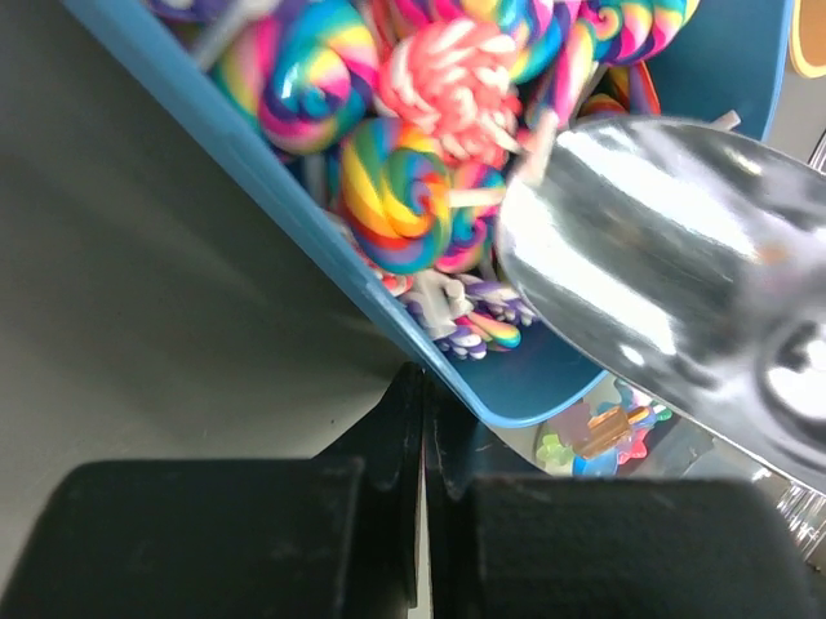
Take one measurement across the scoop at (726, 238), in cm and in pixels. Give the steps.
Real size ≈ 5.6 cm
Edges: (637, 386), (779, 152)
Size in pixels = √((779 − 637)² + (386 − 152)²) = 274 px
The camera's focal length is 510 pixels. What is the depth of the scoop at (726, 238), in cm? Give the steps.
Distance from the camera = focal length × real size ÷ size in pixels = 510 × 5.6 ÷ 274 = 10.4 cm
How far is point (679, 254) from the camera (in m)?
0.106
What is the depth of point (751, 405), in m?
0.106
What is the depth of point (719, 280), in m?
0.106
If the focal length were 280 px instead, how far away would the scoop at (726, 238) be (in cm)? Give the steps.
Distance from the camera = focal length × real size ÷ size in pixels = 280 × 5.6 ÷ 274 = 5.7 cm
